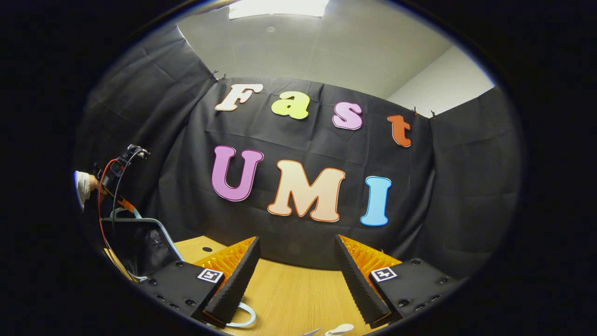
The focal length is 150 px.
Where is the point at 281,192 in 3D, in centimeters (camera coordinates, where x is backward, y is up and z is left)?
(-72.5, -11.3, 8.6)

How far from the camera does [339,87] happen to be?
923 mm

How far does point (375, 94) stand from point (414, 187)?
2.181 meters

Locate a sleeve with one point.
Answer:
(83, 184)

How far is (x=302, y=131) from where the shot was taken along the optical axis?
0.818 m

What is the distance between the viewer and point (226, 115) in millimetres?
819

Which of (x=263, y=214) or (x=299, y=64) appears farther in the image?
(x=299, y=64)

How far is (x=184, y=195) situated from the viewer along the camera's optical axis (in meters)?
0.710

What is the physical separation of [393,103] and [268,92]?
95.5cm

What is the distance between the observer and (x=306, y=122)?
0.834 meters

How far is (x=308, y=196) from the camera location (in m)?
0.727

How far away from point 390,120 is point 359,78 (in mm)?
1617

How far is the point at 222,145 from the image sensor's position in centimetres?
75.8

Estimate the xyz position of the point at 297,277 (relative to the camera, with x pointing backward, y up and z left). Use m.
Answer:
(-0.562, -0.593, 0.008)

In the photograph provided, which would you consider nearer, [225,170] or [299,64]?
[225,170]

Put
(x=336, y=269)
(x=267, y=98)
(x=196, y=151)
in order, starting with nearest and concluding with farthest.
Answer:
(x=336, y=269), (x=196, y=151), (x=267, y=98)

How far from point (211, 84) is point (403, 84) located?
2561 millimetres

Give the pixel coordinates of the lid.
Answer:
(140, 243)

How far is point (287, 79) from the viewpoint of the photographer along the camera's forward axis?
0.942 metres
